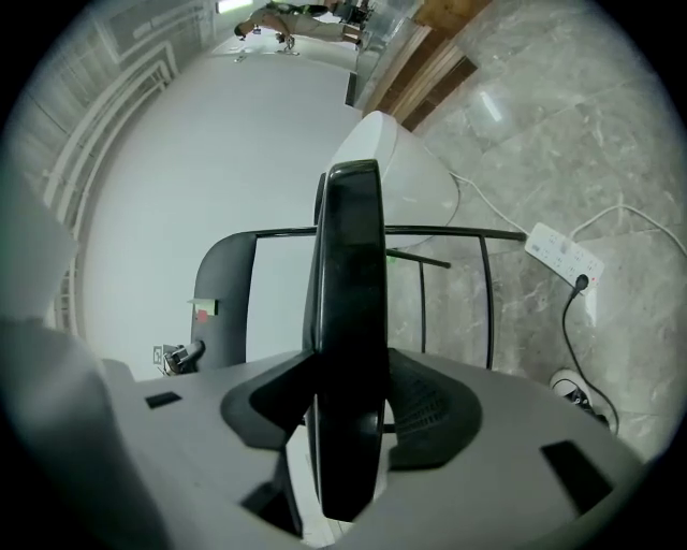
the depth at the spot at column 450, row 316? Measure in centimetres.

57.5cm

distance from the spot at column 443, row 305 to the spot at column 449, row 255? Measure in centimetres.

21.4cm

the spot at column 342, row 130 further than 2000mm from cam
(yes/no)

No

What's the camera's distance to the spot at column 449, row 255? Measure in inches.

24.0in

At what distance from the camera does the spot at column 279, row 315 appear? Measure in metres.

0.939m

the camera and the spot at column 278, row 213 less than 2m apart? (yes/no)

Yes

